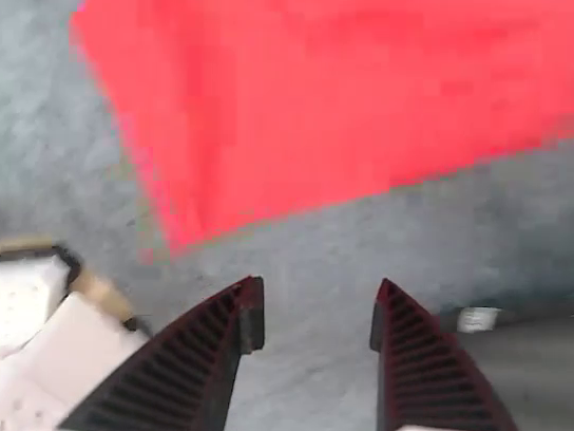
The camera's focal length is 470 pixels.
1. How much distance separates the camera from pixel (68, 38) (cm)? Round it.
19 cm
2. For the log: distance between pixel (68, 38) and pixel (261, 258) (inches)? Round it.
5 in
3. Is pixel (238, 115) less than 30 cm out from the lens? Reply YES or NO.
YES
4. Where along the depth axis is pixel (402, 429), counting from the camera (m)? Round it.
0.08 m
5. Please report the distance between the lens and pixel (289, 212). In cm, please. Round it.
21 cm
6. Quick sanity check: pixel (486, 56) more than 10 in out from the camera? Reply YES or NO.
NO
